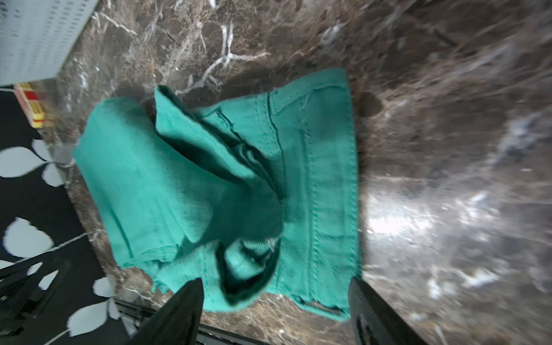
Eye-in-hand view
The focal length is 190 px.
How far does the pants at (209, 179) lie from the point of view of this shot? Roughly is fine. Say it as you would aloud. Eighteen centimetres
Give the depth of the point at (327, 88) relative to the camera. Roughly is fine. Say it as you would aloud. Fourteen centimetres
Where along the depth axis is the point at (278, 179), counting from the camera? Roughly is fine. Say it as you would aloud. Seventeen centimetres
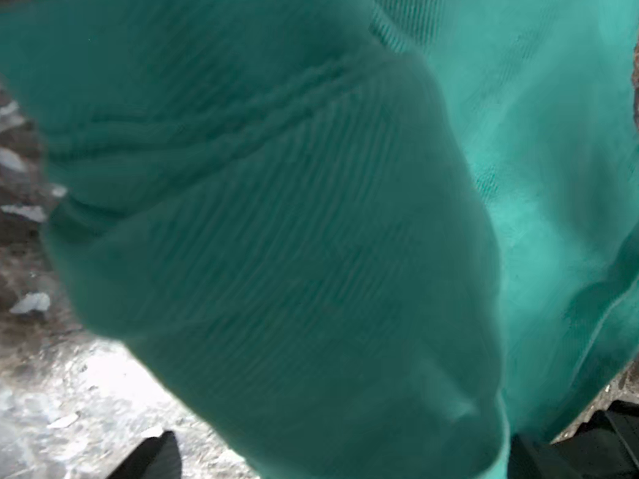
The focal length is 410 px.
How far does the point at (21, 342) lie from the point of view of this shot? Roughly is fine. Say it as you would aloud. Twelve centimetres
Give the depth of the point at (17, 154) relative to the camera. Roughly is fine. Say it as you would aloud. Eleven centimetres
Where along the depth axis is the point at (120, 451), counting from the camera? Roughly is fine. Say it as you would aloud. Fourteen centimetres
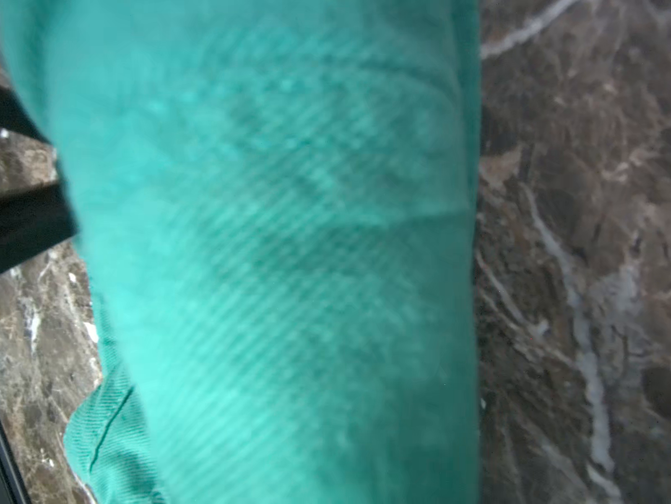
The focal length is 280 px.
How far does the point at (519, 449) lie from the point of view of this shot? Roughly is fine. Say it as you would aloud. Ten centimetres
Give the depth of the point at (484, 242) relative to the camera. Roughly is fine. Say it as you would aloud. Eleven centimetres
Where along the depth axis is the point at (17, 404), counting from the camera? Roughly is fine. Say it as you would aloud. Twenty centimetres
